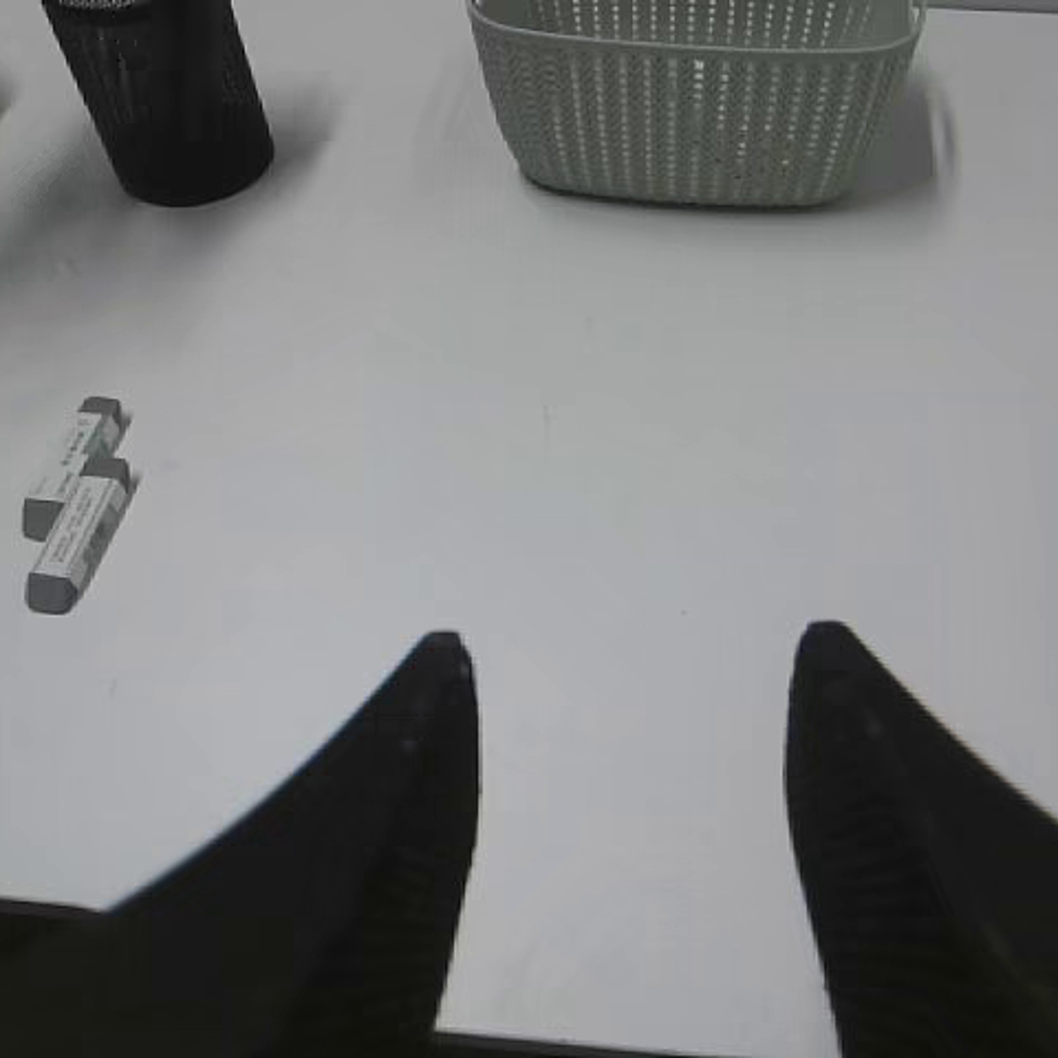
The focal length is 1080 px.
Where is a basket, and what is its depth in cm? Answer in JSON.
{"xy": [653, 100], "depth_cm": 48.3}
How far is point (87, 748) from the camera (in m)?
0.36
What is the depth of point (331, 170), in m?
0.55
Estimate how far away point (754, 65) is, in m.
0.46
